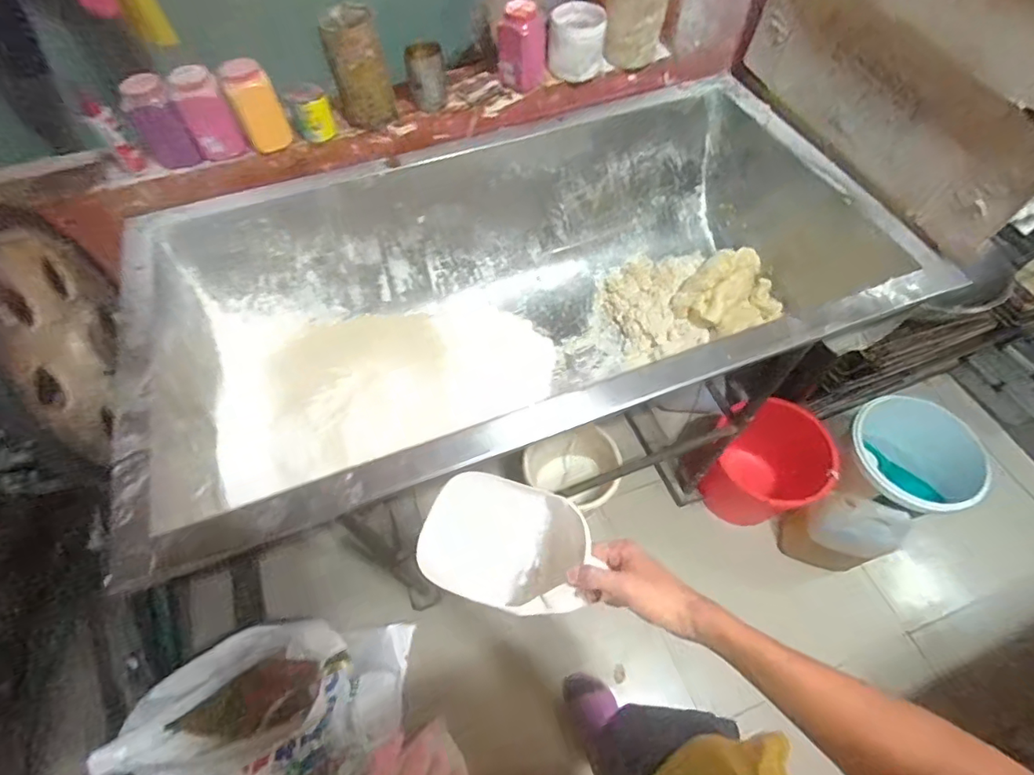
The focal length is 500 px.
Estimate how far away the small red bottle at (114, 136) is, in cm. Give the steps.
Opposite edges: (86, 99), (143, 171)
Physical size ≈ 16.1 cm
Apparent size = sqrt((143 - 86)^2 + (171 - 99)^2) = 92 px
Depth = focal length * physical size / apparent size = 500 * 16.1 / 92 = 87.5 cm
